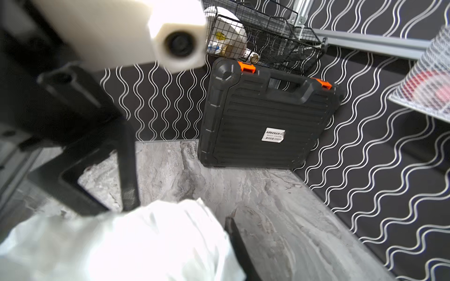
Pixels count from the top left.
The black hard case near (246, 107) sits 32.0 centimetres from the gripper's fingertips.
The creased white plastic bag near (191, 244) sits 2.8 centimetres from the gripper's fingertips.
